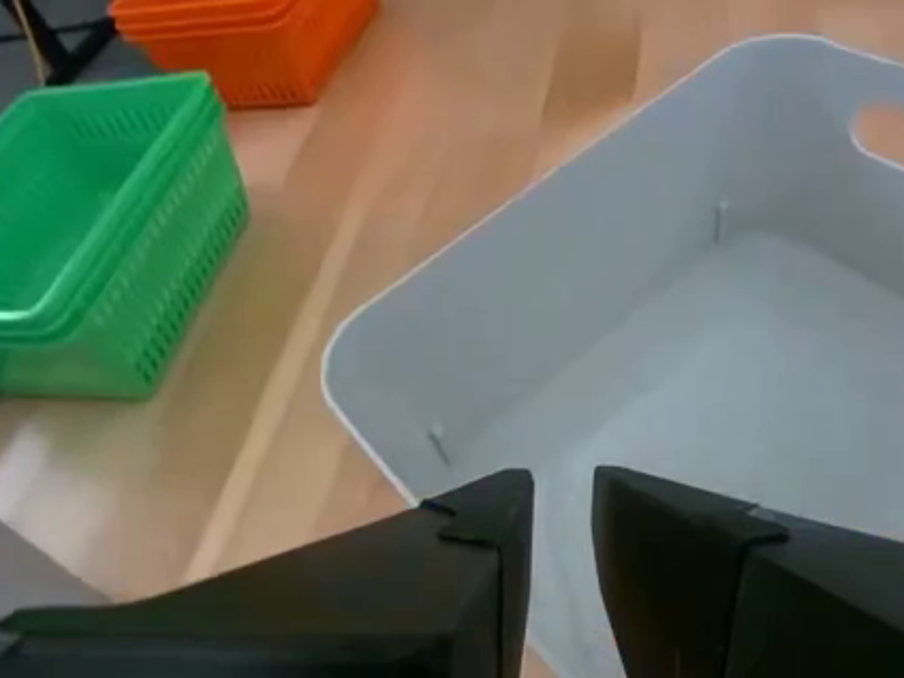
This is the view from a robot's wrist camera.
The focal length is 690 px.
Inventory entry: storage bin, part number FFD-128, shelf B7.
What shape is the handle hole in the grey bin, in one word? Oval
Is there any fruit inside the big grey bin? No, none is visible.
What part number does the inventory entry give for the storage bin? The part number given is FFD-128.
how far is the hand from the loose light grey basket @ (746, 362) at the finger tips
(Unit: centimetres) From the fingertips, the distance to the loose light grey basket @ (746, 362) comes to 18 cm.
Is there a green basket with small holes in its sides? Yes, there is a green basket with small holes in its sides.
